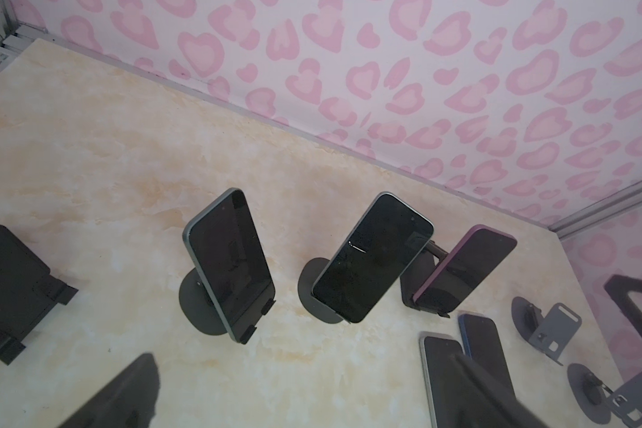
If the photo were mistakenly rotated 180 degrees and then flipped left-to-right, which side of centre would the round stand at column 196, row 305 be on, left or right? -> Left.
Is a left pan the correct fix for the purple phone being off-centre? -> No.
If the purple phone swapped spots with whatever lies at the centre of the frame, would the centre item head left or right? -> Right.
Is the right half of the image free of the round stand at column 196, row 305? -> Yes.
